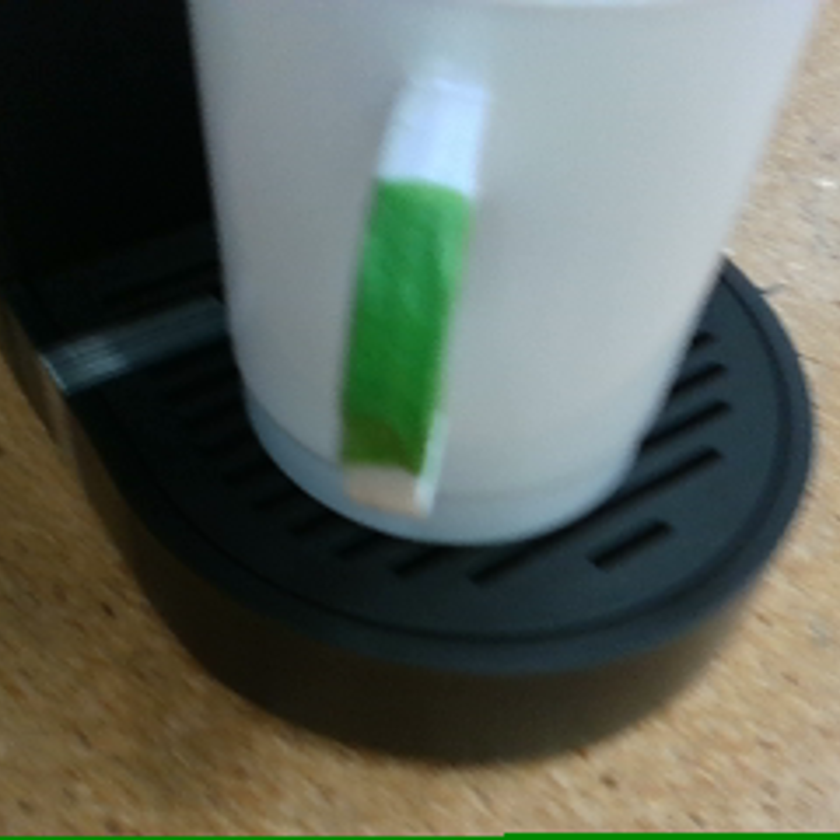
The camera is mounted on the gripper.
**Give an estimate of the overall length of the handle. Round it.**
4 cm

